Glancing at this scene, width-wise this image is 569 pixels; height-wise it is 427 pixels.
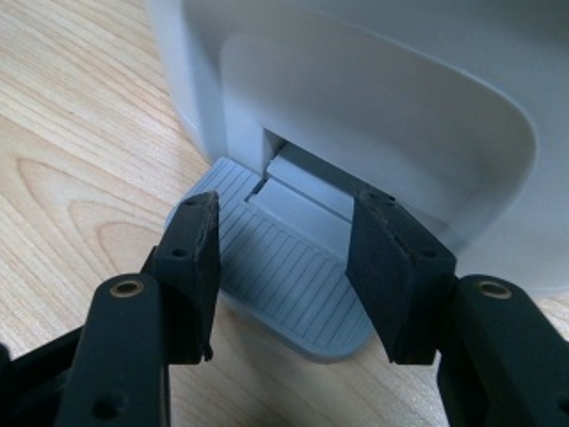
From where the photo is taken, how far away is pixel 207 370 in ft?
0.348

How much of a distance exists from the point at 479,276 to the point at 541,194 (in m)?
0.017

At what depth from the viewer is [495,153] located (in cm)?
6.7

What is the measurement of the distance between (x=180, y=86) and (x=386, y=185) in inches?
2.57

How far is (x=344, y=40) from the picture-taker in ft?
0.211

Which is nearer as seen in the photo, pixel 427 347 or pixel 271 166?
pixel 427 347

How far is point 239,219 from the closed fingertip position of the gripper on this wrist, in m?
0.016

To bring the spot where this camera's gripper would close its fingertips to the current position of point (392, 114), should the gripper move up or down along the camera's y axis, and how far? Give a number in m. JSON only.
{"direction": "up", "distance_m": 0.025}

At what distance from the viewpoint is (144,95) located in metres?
0.158

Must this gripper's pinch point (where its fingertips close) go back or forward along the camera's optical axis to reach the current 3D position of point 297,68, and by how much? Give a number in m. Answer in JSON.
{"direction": "back", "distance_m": 0.035}

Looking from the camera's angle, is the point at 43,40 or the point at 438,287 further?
the point at 43,40

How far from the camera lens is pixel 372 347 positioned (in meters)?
0.113

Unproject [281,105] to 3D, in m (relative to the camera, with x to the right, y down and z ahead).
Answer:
(-0.001, -0.026, 0.094)

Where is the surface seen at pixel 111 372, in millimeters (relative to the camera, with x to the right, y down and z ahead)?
(-23, 21, 49)

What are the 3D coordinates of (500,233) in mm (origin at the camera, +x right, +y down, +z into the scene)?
(44, 4, 83)

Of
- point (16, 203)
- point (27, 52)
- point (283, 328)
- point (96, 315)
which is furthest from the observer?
point (27, 52)

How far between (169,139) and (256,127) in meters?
0.053

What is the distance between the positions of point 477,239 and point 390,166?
2.5 cm

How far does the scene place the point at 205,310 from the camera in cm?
7.6

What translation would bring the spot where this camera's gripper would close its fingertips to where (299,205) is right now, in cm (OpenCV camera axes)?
(0.5, -0.9, 0.9)

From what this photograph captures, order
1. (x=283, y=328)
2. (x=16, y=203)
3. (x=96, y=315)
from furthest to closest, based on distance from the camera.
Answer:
(x=16, y=203), (x=283, y=328), (x=96, y=315)

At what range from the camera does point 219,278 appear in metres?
0.106

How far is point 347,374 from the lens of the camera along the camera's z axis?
10.9 cm

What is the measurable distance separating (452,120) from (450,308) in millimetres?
32

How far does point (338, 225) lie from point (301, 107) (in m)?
0.043

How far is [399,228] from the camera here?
0.079 meters

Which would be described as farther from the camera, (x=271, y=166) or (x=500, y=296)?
(x=271, y=166)
